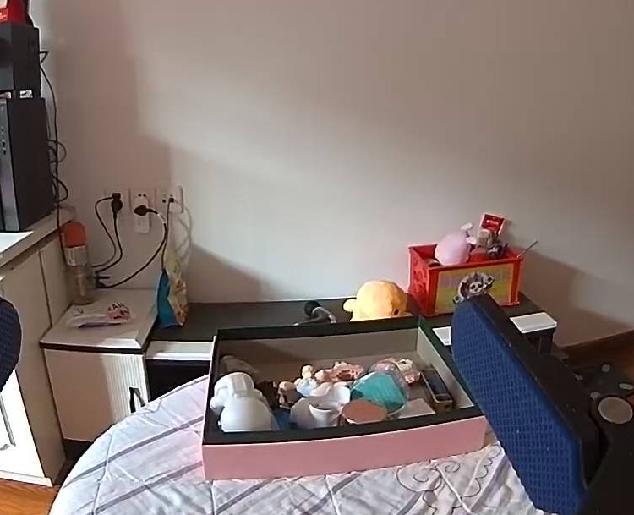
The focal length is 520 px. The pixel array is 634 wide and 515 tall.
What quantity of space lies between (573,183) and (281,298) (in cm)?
109.7

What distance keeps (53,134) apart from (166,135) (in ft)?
1.218

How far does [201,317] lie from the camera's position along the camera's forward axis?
154.9cm

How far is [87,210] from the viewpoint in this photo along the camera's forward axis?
152.4 centimetres

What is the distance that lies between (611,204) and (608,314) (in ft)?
1.460

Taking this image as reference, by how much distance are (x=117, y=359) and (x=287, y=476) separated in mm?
943

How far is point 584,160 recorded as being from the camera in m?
1.682

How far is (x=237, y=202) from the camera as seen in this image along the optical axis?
1581 mm

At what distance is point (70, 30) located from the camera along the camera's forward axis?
1372mm

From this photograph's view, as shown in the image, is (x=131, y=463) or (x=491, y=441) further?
(x=491, y=441)

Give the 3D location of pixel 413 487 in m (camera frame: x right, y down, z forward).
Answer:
(0.096, 0.218, 0.452)

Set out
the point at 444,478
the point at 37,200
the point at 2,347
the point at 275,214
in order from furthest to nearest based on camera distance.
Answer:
the point at 275,214
the point at 37,200
the point at 444,478
the point at 2,347

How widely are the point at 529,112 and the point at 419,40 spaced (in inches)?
18.03

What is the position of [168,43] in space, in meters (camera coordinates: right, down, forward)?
(-0.440, -0.638, 1.424)

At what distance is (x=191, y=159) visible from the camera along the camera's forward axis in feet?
5.016

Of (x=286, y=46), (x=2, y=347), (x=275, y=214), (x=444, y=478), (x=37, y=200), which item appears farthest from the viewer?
(x=275, y=214)

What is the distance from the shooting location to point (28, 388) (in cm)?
117.9

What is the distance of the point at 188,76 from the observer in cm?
145.9

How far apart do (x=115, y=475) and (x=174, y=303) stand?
105.3cm

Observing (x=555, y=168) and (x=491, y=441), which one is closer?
(x=491, y=441)

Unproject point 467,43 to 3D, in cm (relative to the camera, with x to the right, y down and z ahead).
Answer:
(50.7, -65.8, 152.9)

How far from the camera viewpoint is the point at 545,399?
0.264 ft
